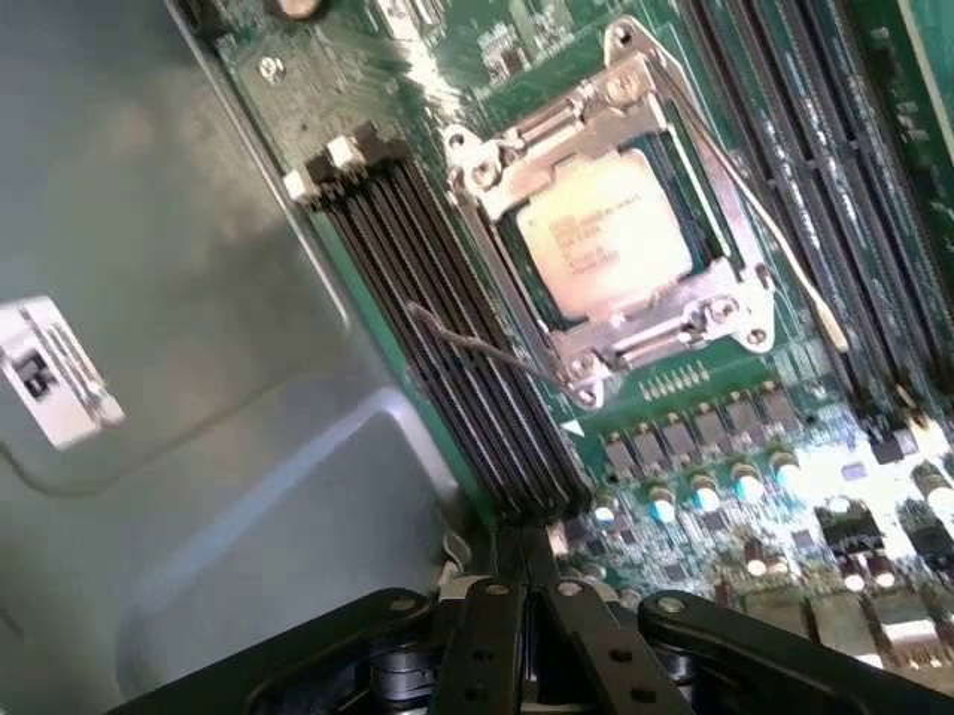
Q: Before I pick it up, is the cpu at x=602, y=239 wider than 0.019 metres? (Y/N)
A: Y
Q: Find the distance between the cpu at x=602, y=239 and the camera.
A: 17.4 centimetres
